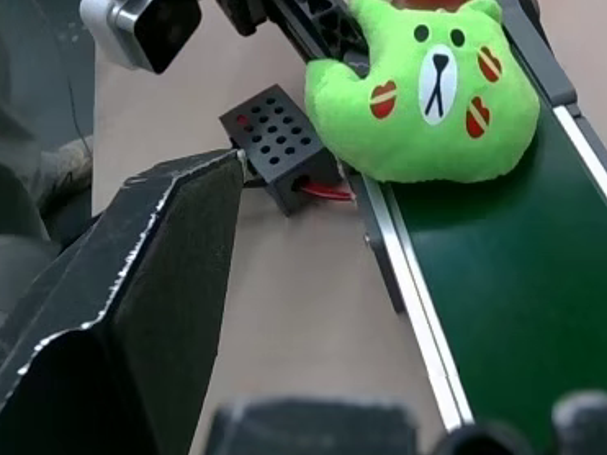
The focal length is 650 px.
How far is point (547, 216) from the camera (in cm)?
26.7
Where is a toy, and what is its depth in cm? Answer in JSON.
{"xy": [445, 103], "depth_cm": 25.5}
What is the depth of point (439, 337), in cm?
24.0
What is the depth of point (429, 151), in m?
0.259
